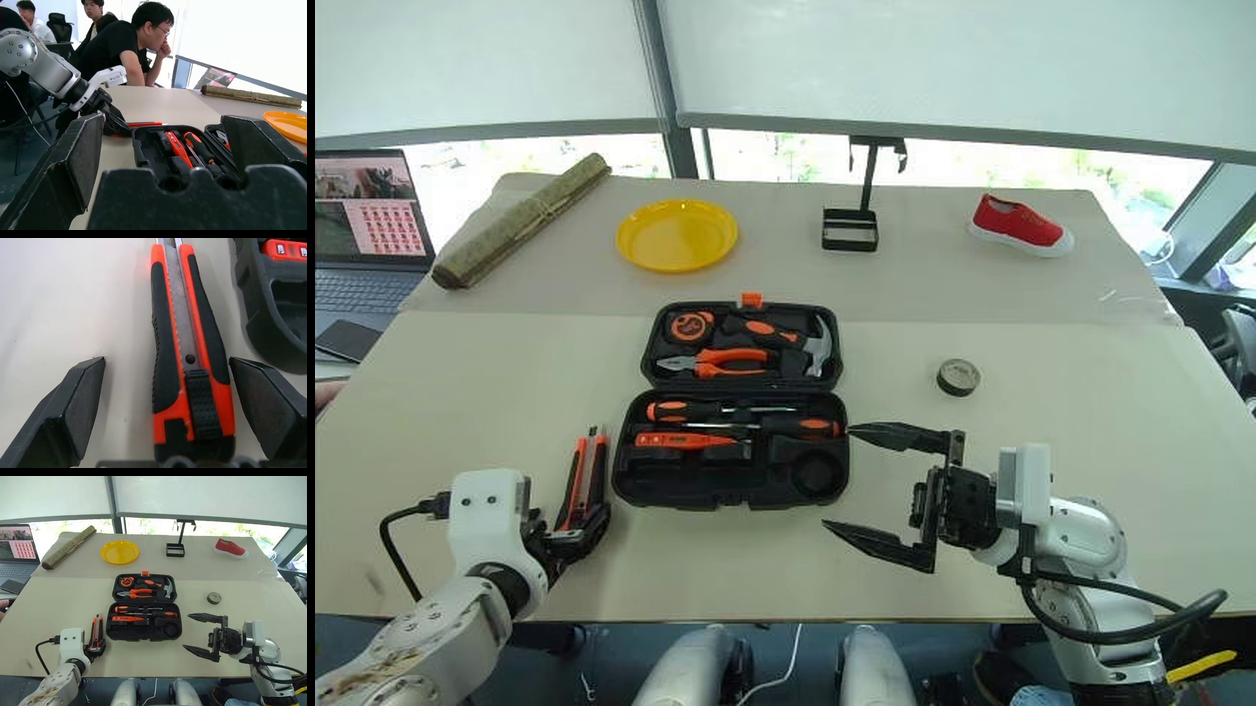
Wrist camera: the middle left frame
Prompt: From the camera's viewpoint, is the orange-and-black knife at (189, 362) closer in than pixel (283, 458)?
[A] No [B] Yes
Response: A

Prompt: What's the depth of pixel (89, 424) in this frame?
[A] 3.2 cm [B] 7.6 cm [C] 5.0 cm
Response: B

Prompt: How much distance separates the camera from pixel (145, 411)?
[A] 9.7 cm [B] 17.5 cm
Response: A

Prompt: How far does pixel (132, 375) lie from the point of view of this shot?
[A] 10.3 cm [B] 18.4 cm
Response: A

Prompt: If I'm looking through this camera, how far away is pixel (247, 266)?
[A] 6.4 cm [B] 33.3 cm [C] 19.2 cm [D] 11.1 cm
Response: D

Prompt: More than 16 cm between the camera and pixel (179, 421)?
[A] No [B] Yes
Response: A

